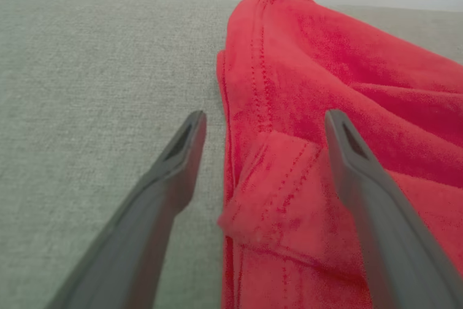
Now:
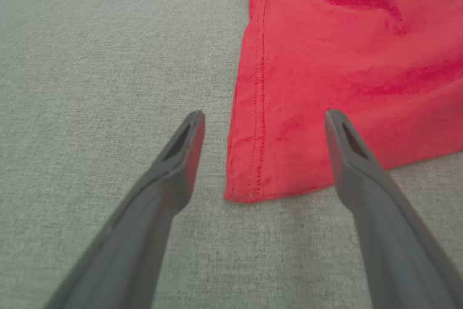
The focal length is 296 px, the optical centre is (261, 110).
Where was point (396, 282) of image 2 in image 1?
on the gripper
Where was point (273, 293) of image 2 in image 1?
out of view
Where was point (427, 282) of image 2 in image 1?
on the gripper
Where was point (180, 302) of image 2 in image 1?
out of view
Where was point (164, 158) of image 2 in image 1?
on the gripper
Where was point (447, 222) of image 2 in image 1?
out of view
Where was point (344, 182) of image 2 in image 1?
on the gripper
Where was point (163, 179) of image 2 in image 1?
on the gripper
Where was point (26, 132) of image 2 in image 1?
out of view
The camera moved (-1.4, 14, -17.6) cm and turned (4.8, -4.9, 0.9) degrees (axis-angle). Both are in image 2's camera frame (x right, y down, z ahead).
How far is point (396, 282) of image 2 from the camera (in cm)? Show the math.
Same point in image 1: it moves with the camera, so can't triangulate
Depth by eye ≈ 5.7 cm
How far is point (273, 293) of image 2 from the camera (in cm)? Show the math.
Same point in image 1: out of view, so can't triangulate
Depth by eye ≈ 12.7 cm
